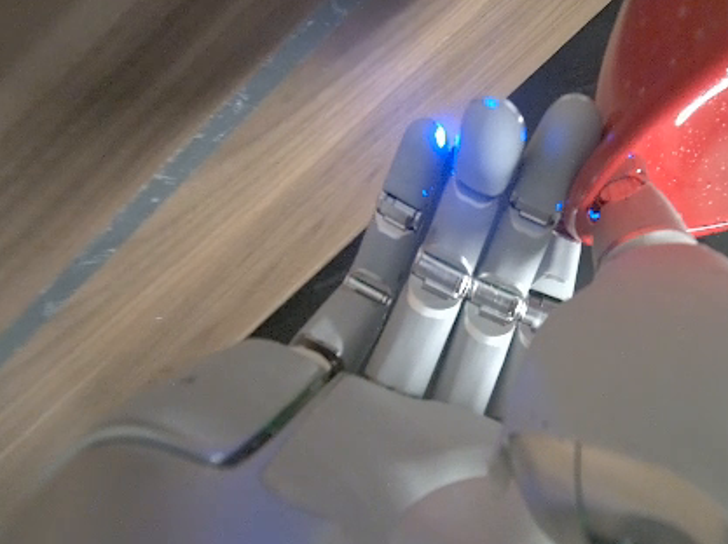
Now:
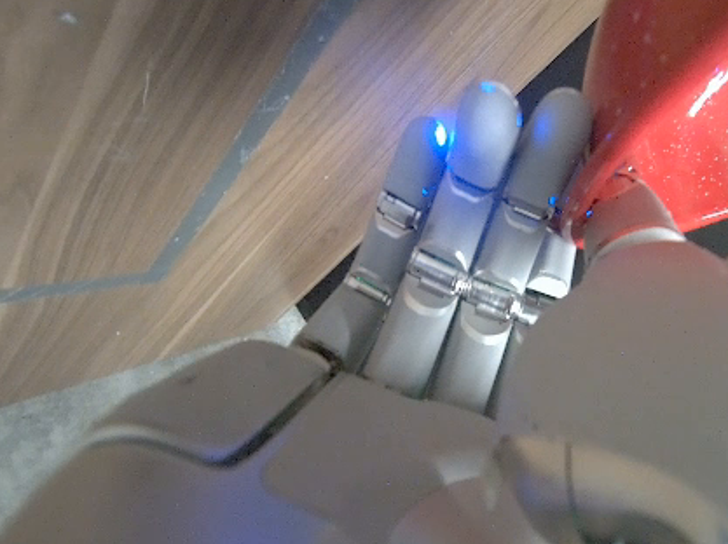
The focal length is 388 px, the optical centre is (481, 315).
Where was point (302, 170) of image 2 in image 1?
[129, 313]
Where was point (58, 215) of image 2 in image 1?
out of view
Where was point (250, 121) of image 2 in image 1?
[64, 274]
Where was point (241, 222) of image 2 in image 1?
[39, 377]
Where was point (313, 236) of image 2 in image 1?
[140, 378]
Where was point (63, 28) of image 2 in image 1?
out of view
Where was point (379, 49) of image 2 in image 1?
[220, 205]
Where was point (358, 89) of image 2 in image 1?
[198, 237]
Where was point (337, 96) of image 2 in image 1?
[174, 245]
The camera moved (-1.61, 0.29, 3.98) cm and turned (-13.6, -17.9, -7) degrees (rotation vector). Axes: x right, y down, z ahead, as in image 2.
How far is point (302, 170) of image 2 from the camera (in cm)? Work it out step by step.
In image 1: (129, 313)
Lens distortion: small, but non-square pixels can throw off triangulation
Depth ≈ 33.2 cm
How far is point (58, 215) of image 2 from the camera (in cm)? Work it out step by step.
In image 1: out of view, so can't triangulate
Depth ≈ 23.4 cm
